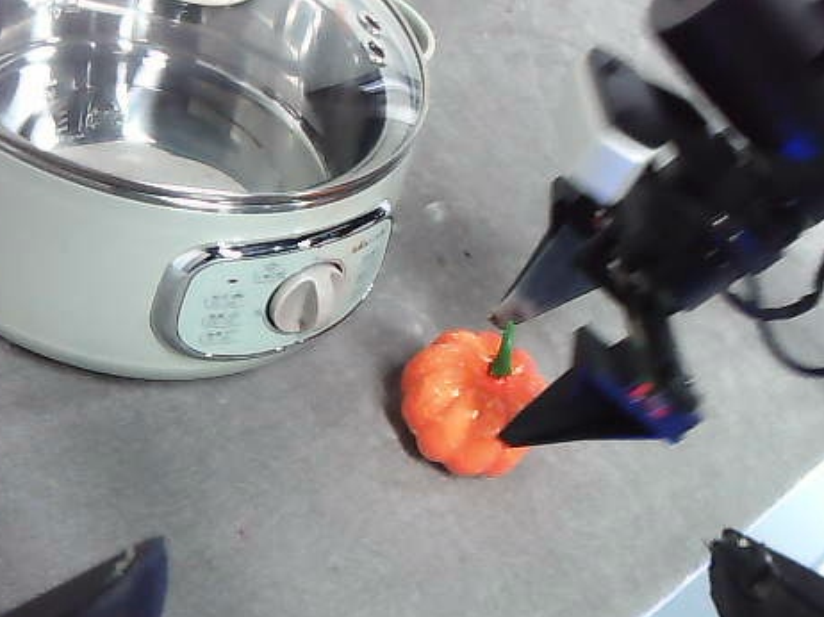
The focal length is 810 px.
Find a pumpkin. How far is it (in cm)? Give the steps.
Location: (469, 402)
Opposite edges: (448, 469), (488, 330)
Span in pixels = √((488 - 448)² + (469 - 330)²) = 145 px
Real span ≈ 8.4 cm
Depth = focal length × real span / span in pixels = 810 × 8.4 / 145 = 46.9 cm
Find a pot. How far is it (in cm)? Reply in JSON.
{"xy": [129, 182], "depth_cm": 29.6}
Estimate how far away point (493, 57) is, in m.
0.718
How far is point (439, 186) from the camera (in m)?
0.592
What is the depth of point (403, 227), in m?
0.554
